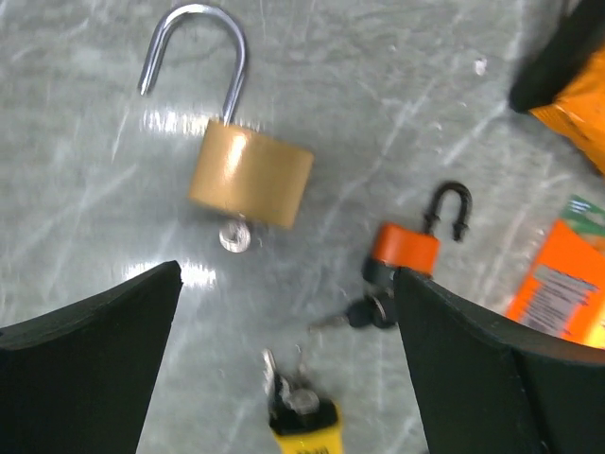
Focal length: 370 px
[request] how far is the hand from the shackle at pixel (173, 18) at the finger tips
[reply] I'd put it at 6.5 inches.
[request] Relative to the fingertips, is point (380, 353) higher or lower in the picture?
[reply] In the picture, point (380, 353) appears lower than the fingertips.
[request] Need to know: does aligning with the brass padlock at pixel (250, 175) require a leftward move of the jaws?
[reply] Yes.
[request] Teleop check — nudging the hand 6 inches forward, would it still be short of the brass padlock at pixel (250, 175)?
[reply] No.
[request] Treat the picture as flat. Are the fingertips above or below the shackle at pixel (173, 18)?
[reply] In the picture, the fingertips are below the shackle at pixel (173, 18).
